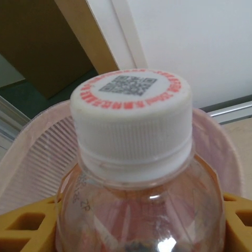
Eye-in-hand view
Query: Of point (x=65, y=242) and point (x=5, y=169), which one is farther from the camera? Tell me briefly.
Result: Point (x=5, y=169) is the farther one.
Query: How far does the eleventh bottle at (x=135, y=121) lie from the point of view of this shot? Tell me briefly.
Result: The depth is 55 mm.
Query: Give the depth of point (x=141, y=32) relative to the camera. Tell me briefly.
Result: Point (x=141, y=32) sits about 393 mm away.
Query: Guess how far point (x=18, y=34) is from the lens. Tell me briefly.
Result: The depth is 1555 mm.
